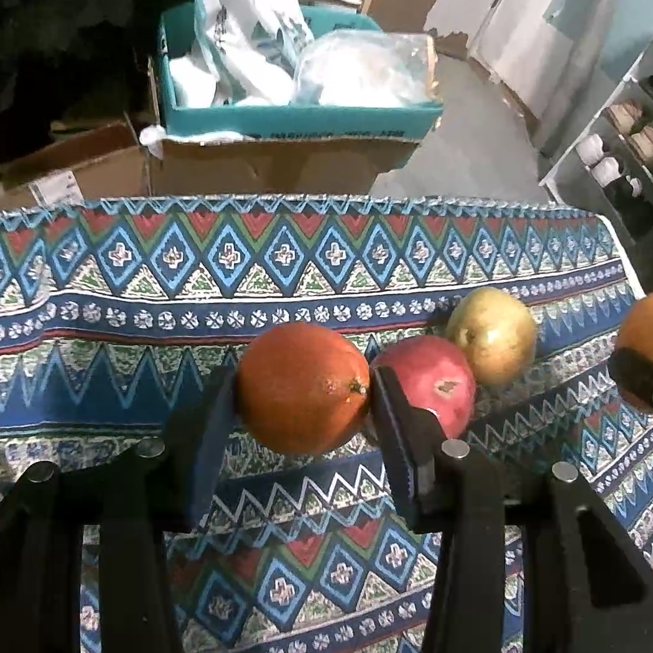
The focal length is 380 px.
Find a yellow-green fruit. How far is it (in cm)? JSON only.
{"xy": [494, 328], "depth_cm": 21.2}
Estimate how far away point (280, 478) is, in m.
0.19
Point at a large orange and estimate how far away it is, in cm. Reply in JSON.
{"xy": [300, 375], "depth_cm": 10.5}
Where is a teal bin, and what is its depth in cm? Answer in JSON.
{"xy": [176, 33], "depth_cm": 43.6}
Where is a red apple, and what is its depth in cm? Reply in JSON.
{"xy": [431, 369], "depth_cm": 19.0}
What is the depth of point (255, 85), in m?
0.41
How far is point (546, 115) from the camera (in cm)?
115.9
